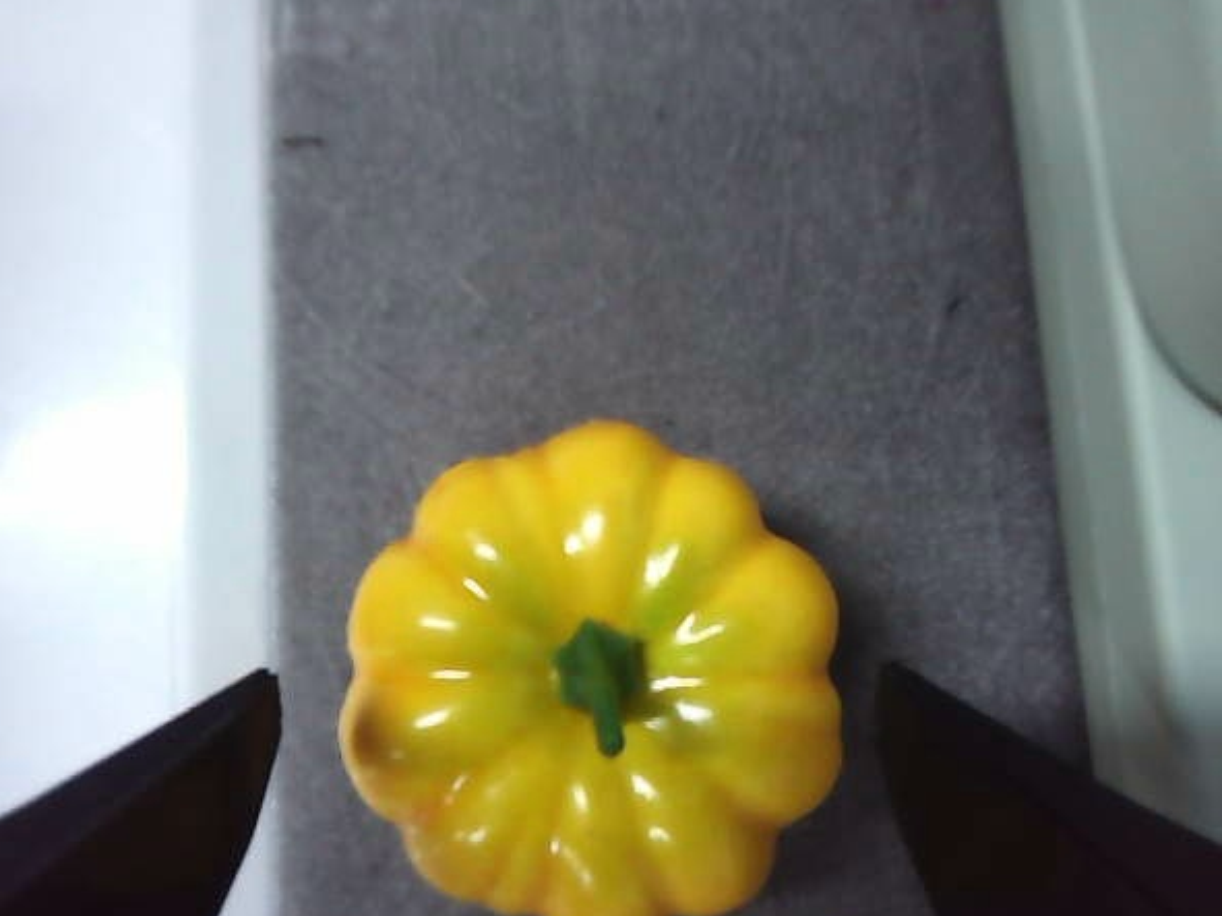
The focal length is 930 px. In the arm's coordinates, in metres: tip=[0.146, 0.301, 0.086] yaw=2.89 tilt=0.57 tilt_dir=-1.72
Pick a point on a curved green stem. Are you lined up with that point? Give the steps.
Curved green stem: at (598, 664)
Spot straight below the gripper: (587, 696)
Offset right in the image ≈ 0.001 m
Offset up in the image ≈ 0.004 m
Image right, in the arm's axes = (cos(yaw), sin(yaw)) = (cos(2.89), sin(2.89)) = (-0.969, 0.249)
Image up, in the arm's axes = (-sin(yaw), cos(yaw)) = (-0.249, -0.969)
Move = offset right * image right + offset up * image up = 0.001 * (-0.969, 0.249) + 0.004 * (-0.249, -0.969) = (-0.002, -0.004) m
Target = tip + move = (0.146, 0.301) + (-0.002, -0.004) = (0.144, 0.297) m
Distance to move = sqrt((-0.002)^2 + (-0.004)^2) = 0.004 m
Lined up (within 0.02 m)? 0.004 < 0.02, so yes
